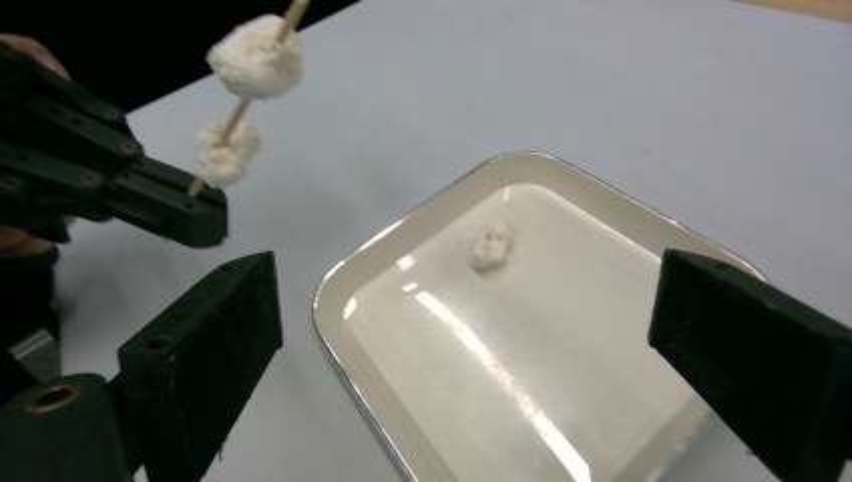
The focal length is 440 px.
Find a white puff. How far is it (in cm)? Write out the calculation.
Position in the image: (256, 65)
Opposite edges: (225, 87), (294, 35)
Apparent span = √((294 − 225)² + (87 − 35)²) = 86 px
Real span ≈ 2.6 cm
Depth = focal length × real span ÷ apparent span = 440 × 2.6 ÷ 86 = 13.3 cm
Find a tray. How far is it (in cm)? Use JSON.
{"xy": [483, 310], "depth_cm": 20.0}
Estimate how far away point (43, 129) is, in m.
0.172
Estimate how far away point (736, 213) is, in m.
0.206
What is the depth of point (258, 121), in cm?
36.7
